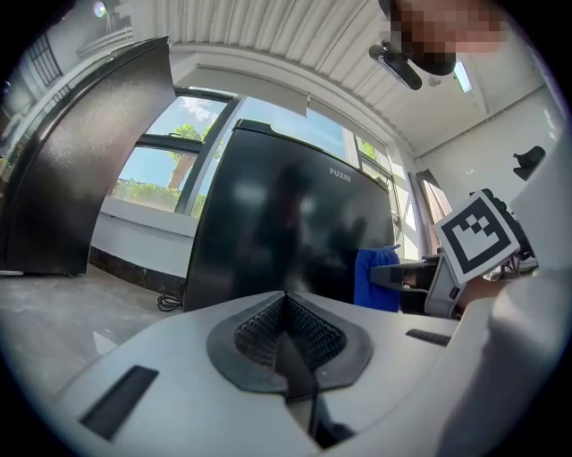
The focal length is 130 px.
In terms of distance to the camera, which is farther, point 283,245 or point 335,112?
point 335,112

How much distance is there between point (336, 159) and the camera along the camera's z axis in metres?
0.246

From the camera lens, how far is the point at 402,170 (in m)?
1.768

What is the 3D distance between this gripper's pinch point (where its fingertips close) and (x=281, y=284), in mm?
64

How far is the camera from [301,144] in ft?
0.734

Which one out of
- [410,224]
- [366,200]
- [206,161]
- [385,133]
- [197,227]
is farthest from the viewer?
[385,133]

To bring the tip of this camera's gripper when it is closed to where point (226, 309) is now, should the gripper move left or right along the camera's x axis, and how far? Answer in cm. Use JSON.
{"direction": "left", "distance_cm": 4.6}

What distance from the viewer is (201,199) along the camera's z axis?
37.09 inches

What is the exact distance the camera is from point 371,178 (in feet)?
0.934

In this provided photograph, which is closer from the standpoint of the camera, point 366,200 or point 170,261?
point 366,200

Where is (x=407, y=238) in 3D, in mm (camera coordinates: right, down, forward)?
(1806, 197, 1587)

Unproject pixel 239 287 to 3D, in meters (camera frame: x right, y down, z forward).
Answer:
(-0.054, 0.076, 0.151)

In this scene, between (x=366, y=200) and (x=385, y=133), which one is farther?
(x=385, y=133)

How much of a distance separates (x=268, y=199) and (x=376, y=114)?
2.953 meters

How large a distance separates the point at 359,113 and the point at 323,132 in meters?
0.935

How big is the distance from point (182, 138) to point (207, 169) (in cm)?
41.5

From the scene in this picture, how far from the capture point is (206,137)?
96.0 centimetres

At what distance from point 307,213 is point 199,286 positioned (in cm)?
17.5

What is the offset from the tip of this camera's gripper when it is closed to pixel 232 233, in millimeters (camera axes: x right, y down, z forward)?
(-72, -44, 51)

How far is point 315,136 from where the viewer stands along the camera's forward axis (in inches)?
59.96

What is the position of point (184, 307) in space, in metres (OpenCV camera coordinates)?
(-0.120, 0.099, 0.126)

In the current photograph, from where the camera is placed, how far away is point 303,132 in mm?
1455

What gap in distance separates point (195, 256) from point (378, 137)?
10.348 feet

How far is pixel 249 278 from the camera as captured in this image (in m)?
0.157

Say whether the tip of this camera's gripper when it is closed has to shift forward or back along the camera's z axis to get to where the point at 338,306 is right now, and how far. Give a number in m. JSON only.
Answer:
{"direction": "back", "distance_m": 0.031}

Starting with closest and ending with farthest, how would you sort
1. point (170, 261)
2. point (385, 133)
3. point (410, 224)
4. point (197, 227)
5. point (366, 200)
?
1. point (197, 227)
2. point (366, 200)
3. point (170, 261)
4. point (410, 224)
5. point (385, 133)

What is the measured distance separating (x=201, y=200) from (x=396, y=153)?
3072 millimetres
